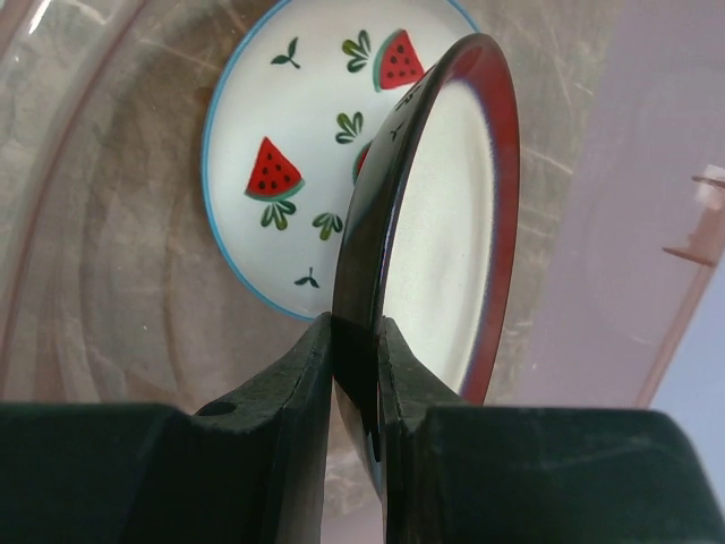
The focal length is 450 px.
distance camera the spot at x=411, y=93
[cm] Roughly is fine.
14 centimetres
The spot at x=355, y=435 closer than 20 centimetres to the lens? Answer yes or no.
Yes
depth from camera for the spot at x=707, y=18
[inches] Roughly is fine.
13 inches
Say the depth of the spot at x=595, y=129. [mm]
395 millimetres
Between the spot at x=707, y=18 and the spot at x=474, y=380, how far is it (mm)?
314 millimetres
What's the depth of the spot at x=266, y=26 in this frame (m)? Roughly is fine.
0.21 metres
